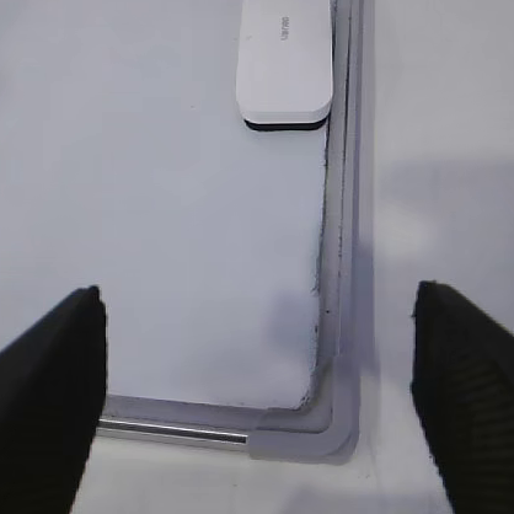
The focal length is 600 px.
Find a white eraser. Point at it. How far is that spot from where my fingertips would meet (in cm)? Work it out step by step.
Where the fingertips would meet: at (256, 323), depth: about 12.1 cm
White eraser: at (285, 52), depth: about 40.5 cm
Forward = object depth - fingertip depth = 40.5 - 12.1 = 28.4 cm
Right of the fingertips: about 1.7 cm
Down from the fingertips: about -12.2 cm
Distance = sqrt(forward^2 + right^2 + down^2) = sqrt(28.4^2 + 1.7^2 + (-12.2)^2) = 31.0 cm
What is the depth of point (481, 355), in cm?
9.0
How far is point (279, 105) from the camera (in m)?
0.380
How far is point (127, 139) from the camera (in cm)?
40.4
